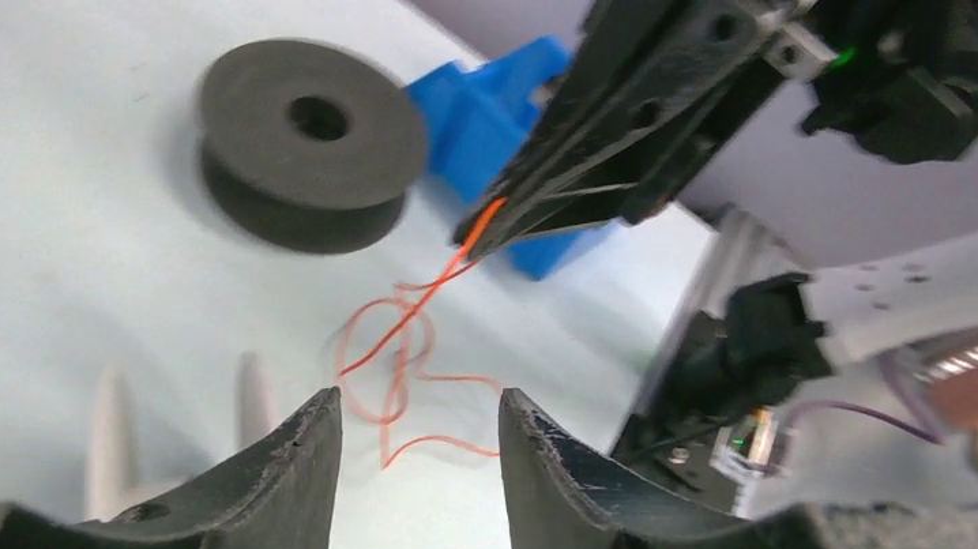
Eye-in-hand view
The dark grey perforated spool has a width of 0.187 m.
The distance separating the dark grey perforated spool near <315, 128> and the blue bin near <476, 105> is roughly 0.146 m.
